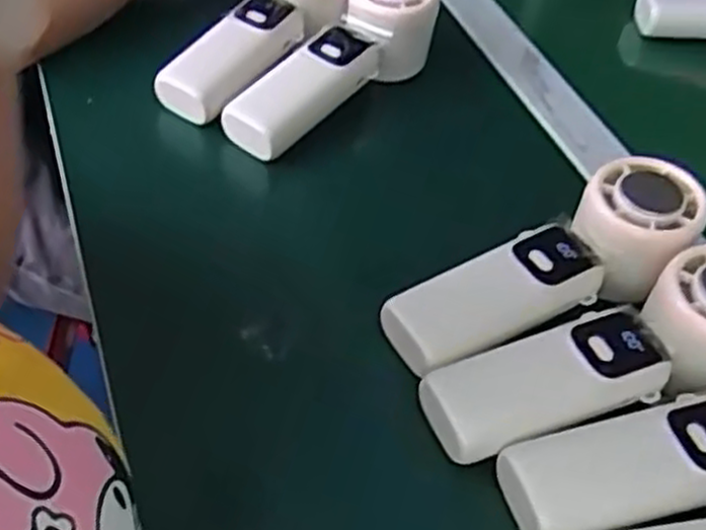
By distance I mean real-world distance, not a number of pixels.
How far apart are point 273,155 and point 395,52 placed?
0.389 ft

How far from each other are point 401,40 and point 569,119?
4.87 inches

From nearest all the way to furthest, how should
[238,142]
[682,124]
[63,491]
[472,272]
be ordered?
[63,491] < [472,272] < [238,142] < [682,124]

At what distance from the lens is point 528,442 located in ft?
1.072

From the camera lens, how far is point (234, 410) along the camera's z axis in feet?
1.124

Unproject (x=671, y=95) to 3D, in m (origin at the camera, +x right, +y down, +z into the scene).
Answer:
(0.261, -0.139, 0.679)

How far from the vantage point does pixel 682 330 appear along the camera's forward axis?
14.06 inches

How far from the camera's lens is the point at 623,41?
2.096 ft

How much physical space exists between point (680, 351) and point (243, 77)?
281 millimetres

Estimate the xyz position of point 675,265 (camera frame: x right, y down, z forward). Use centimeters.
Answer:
(14.4, 0.1, 36.6)

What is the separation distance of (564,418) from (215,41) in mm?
303

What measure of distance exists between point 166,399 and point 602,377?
0.622 feet

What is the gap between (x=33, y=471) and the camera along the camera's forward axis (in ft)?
0.667

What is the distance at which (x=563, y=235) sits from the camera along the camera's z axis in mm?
394

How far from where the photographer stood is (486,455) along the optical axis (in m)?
0.330

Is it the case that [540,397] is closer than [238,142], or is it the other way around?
[540,397]

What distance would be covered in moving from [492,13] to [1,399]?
49.2 centimetres

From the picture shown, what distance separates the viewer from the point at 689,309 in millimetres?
351

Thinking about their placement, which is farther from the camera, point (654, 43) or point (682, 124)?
point (682, 124)

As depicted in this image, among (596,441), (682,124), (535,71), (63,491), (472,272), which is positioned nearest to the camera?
(63,491)

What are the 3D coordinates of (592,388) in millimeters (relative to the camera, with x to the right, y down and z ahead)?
(101, 53, 341)

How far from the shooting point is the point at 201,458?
12.73 inches

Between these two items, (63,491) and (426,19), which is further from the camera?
(426,19)
